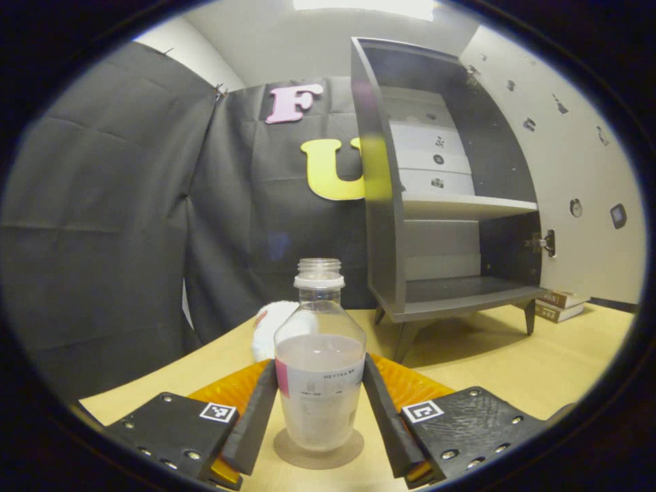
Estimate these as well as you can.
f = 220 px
- d_depth(point (238, 110), point (385, 294)): 513 millimetres
